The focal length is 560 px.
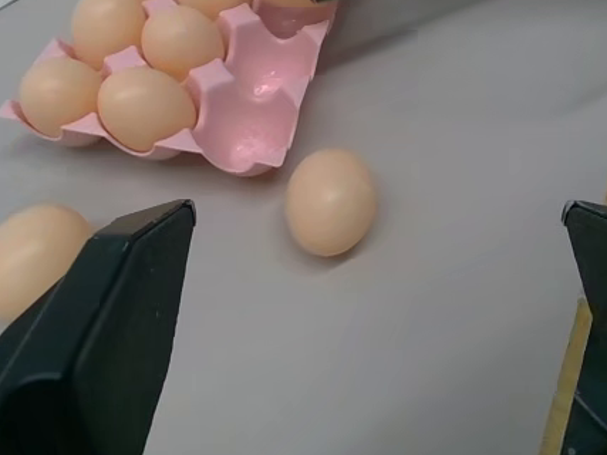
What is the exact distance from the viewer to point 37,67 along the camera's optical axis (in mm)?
252

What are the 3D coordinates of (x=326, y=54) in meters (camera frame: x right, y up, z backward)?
(0.013, 0.101, -0.322)

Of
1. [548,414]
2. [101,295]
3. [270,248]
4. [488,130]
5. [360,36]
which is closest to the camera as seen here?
[101,295]

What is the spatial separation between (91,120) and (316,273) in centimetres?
12.0

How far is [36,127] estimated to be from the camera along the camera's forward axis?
0.836ft

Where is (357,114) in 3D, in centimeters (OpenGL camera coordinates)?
(2.8, 6.0, -29.2)

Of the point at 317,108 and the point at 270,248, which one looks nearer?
the point at 270,248

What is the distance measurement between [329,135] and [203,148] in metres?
0.067

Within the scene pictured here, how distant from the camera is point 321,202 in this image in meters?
0.221

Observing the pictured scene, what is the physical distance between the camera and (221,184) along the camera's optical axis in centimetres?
26.3

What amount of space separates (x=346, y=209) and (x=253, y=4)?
0.148 metres

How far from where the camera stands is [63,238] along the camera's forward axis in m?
0.215

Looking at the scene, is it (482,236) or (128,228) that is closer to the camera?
(128,228)

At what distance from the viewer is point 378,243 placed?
9.57 inches

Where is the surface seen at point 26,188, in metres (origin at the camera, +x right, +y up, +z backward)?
(-0.128, 0.018, -0.262)

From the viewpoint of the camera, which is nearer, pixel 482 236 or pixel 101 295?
pixel 101 295

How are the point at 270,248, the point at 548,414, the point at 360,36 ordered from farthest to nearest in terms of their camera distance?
the point at 360,36 → the point at 270,248 → the point at 548,414

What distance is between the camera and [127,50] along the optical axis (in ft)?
0.895

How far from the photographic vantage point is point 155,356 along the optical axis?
0.269 ft

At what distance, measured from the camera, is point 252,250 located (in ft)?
0.791

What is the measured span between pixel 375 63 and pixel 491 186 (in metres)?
0.104

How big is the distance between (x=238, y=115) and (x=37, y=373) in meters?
0.222

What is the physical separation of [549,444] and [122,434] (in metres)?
0.172
